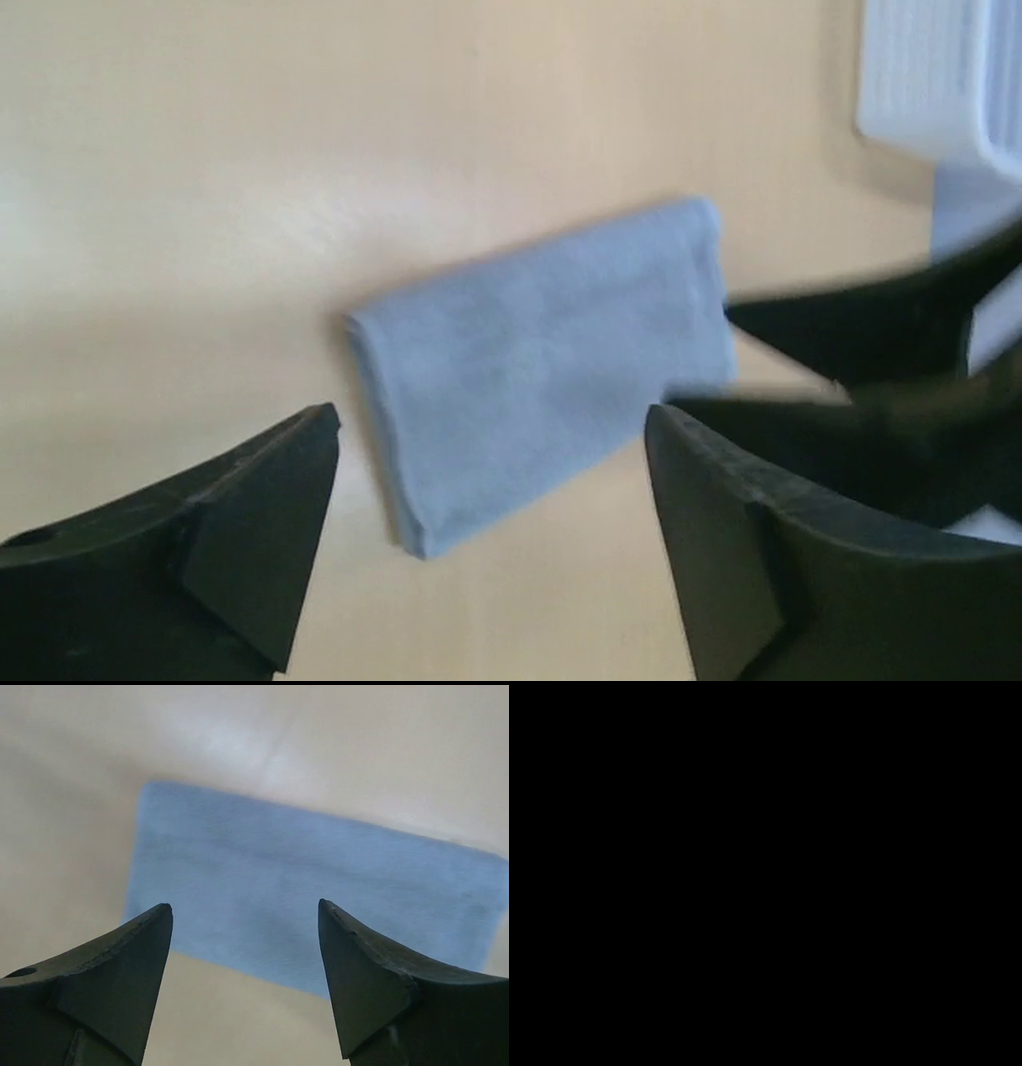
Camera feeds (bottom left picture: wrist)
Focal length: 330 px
What's the lateral misalignment of the towel located at x=312, y=890 relative to the jaws? In millimetres, please.
=> right by 46 millimetres
I'd like the distance from the camera to the towel located at x=312, y=890. In millimetres, please.
=> 241 millimetres
